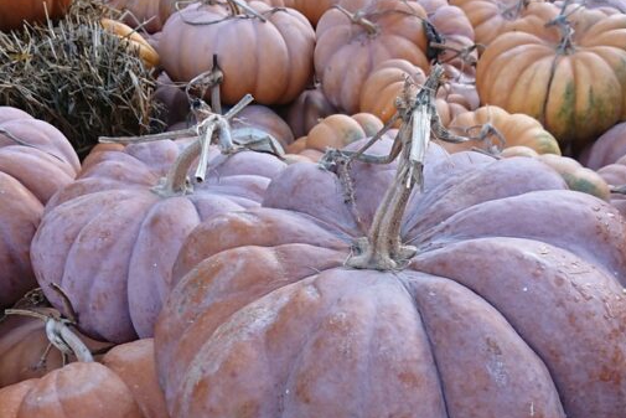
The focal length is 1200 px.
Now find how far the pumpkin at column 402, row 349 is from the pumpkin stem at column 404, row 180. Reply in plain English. 12.2cm
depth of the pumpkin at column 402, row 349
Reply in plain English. Somewhere near 81.3cm.
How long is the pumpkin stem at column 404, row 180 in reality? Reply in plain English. I'd say 15.0cm.
